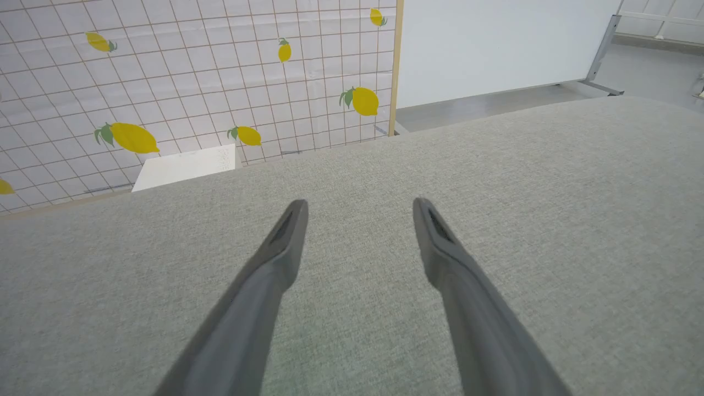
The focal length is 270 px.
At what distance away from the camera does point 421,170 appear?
0.756 feet

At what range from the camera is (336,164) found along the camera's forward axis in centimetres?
24.6

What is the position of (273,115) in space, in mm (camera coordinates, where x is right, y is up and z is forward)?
(-199, 188, 700)

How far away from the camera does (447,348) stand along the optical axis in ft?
0.386

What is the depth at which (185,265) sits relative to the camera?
0.158 metres

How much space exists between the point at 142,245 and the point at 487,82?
126.3 centimetres

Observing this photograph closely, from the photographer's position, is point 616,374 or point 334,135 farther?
point 334,135

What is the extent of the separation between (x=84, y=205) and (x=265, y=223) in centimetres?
16.6

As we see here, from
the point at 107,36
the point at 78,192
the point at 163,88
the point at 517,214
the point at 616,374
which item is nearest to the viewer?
the point at 616,374

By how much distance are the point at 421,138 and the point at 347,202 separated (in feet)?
0.423

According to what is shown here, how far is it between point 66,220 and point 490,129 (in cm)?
39.9

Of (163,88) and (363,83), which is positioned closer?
(163,88)

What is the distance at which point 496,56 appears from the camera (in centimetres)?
105.0

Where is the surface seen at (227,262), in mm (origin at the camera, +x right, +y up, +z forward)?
(-73, -45, 159)

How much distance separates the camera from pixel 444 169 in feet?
0.761

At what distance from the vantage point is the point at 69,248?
0.172 m

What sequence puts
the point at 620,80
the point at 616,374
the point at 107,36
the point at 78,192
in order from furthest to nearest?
the point at 620,80 → the point at 78,192 → the point at 107,36 → the point at 616,374

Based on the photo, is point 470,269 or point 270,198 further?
point 270,198

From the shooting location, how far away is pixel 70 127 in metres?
0.560

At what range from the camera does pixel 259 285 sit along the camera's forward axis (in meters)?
0.069

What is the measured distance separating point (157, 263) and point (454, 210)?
194 mm

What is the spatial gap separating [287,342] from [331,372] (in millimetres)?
24

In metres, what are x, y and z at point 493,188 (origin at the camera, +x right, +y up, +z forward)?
(0.111, -0.001, 0.206)
